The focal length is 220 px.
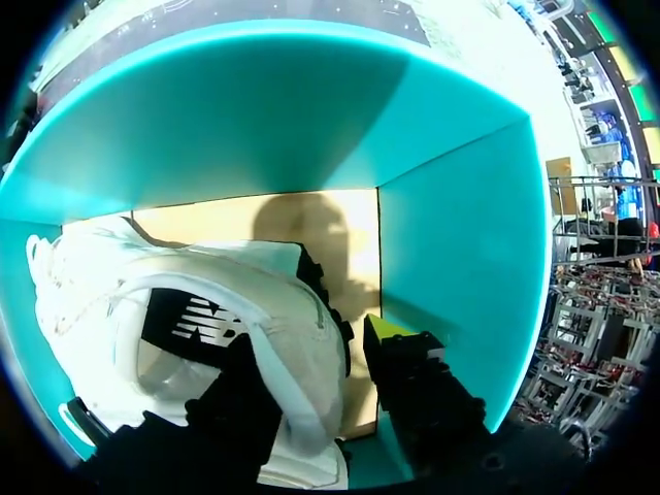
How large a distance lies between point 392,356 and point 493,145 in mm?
90

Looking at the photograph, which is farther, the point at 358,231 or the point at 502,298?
the point at 358,231

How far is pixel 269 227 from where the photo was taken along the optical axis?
0.504ft

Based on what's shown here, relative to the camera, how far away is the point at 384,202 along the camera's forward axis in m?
0.161

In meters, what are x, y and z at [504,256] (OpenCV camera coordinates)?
(0.064, 0.007, 0.063)

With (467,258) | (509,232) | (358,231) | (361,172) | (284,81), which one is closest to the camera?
(284,81)

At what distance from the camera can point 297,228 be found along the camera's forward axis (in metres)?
0.158

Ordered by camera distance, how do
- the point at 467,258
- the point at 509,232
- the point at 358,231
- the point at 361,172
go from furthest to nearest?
the point at 358,231
the point at 361,172
the point at 467,258
the point at 509,232

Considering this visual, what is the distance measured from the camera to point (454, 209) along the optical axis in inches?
3.55

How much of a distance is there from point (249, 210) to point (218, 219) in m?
0.025

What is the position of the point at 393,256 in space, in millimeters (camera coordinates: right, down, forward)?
(44, 13, 153)

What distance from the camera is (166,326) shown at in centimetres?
10.0

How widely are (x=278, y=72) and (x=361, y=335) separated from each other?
187 millimetres

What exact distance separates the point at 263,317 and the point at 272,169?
0.069 metres

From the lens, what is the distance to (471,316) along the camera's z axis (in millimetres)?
79

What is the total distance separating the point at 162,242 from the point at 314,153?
142 millimetres

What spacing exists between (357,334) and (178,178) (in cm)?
17.3

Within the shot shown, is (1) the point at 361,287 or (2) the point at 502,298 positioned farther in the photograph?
(1) the point at 361,287

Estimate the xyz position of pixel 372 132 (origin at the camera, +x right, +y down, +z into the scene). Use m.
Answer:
(0.014, -0.037, 0.070)

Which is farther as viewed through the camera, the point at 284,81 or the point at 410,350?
the point at 410,350

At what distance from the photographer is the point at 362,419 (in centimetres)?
18.1

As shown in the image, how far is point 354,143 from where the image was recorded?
7.9 centimetres

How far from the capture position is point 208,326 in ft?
0.349
